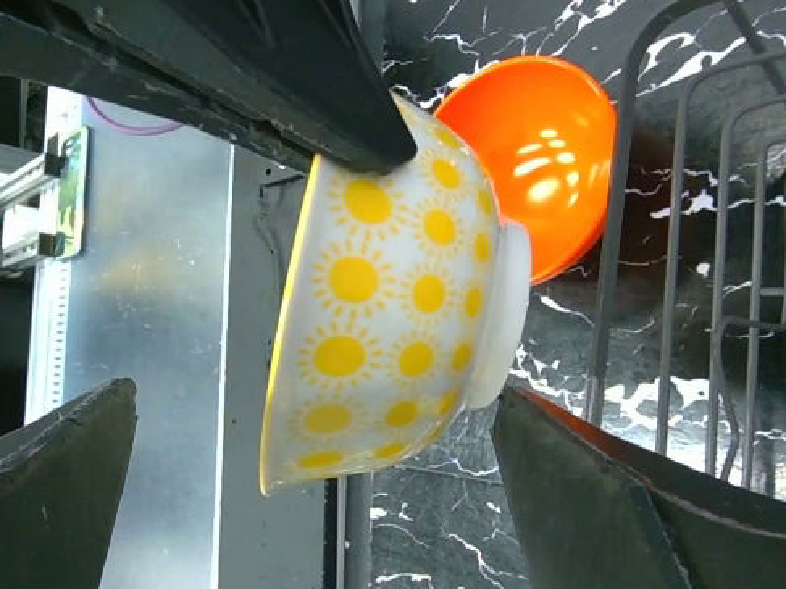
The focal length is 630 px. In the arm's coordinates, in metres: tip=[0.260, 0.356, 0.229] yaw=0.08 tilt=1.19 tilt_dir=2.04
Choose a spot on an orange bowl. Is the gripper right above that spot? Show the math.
Orange bowl: at (533, 116)
Where the gripper would land: (628, 408)
Gap right in the picture ≈ -0.021 m
Gap up in the picture ≈ 0.144 m
Picture right, in the arm's axes = (cos(yaw), sin(yaw)) = (cos(0.08), sin(0.08)) = (0.997, 0.080)
Picture up, in the arm's axes = (-sin(yaw), cos(yaw)) = (-0.080, 0.997)
Move = gap right × picture right + gap up × picture up = -0.021 × (0.997, 0.080) + 0.144 × (-0.080, 0.997) = (-0.032, 0.142) m
New position = tip + move = (0.260, 0.356) + (-0.032, 0.142) = (0.228, 0.498) m
Length of the move = √((-0.032)² + 0.142²) = 0.146 m
Lined up (within 0.02 m)? 0.146 ≥ 0.02, so no
